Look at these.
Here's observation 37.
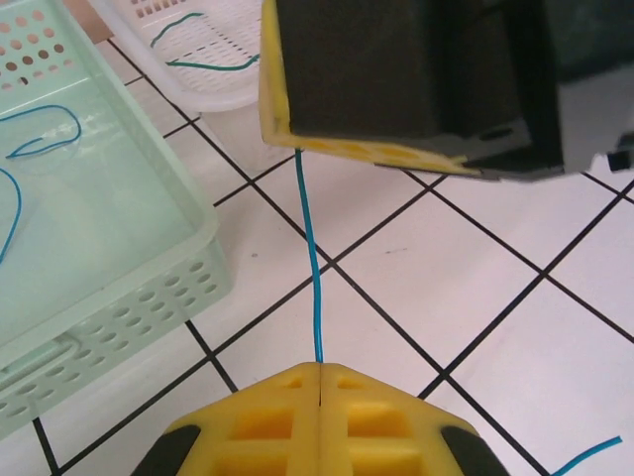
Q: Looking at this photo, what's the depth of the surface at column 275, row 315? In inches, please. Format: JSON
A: {"value_in": 10.0}
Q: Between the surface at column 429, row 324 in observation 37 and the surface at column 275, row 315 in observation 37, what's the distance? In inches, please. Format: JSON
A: {"value_in": 3.8}
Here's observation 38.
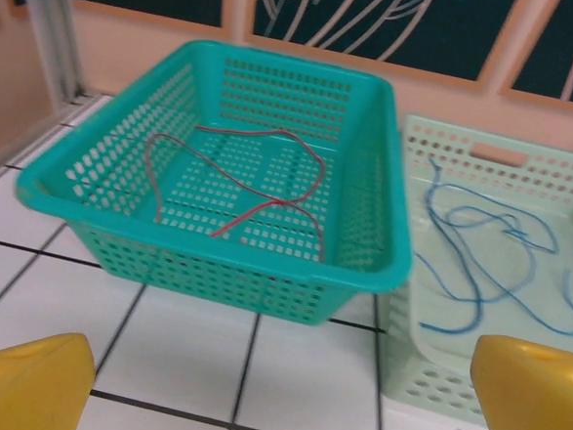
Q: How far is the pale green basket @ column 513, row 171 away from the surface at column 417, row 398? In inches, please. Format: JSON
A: {"value_in": 13.2}
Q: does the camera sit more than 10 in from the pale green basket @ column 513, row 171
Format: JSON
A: {"value": true}
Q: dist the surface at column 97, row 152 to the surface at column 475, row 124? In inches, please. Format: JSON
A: {"value_in": 19.2}
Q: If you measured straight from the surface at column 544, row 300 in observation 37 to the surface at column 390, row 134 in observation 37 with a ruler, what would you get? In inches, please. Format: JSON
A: {"value_in": 8.9}
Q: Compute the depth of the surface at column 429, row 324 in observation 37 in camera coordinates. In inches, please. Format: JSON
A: {"value_in": 9.7}
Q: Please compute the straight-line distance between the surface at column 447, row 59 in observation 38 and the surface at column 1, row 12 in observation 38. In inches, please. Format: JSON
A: {"value_in": 21.9}
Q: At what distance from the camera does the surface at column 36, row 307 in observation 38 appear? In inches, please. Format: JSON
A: {"value_in": 11.4}
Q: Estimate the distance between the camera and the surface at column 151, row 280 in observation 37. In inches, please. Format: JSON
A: {"value_in": 7.1}
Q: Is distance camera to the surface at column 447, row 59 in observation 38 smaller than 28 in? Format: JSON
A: {"value": true}
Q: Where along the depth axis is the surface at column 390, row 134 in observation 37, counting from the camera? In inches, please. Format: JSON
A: {"value_in": 3.0}
